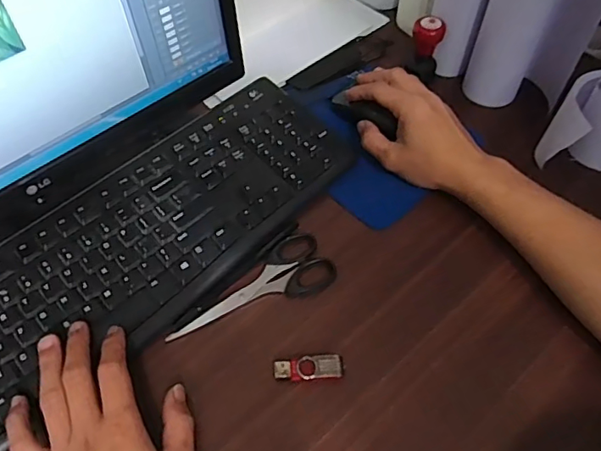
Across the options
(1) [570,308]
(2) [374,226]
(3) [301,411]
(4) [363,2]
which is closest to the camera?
(3) [301,411]

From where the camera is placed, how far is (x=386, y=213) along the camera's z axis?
1.693 ft

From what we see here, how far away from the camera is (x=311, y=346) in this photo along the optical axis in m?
0.436

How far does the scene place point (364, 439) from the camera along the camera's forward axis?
0.401m

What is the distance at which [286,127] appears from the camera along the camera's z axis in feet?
1.772

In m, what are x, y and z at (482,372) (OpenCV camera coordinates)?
(0.144, 0.116, 0.431)

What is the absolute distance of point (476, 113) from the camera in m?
0.626

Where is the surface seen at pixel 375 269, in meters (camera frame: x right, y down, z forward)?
(0.069, 0.039, 0.486)

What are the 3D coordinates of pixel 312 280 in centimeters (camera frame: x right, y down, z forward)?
(1.0, 4.8, 47.0)

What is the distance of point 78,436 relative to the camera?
35.3 cm

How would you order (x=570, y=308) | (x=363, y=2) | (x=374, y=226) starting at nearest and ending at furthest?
(x=570, y=308) → (x=374, y=226) → (x=363, y=2)

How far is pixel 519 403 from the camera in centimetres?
42.8

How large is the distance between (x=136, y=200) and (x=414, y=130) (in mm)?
273

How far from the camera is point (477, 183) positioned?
475 mm

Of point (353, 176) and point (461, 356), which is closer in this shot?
point (461, 356)

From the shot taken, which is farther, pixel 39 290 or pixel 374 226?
pixel 374 226

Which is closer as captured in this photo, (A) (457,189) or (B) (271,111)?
(A) (457,189)

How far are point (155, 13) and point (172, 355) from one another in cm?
27.8

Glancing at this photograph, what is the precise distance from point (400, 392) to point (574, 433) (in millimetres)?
136

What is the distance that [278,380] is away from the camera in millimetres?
417

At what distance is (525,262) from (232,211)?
26.9 cm

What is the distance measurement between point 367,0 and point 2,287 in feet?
1.893

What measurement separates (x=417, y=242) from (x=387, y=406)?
15.9 centimetres
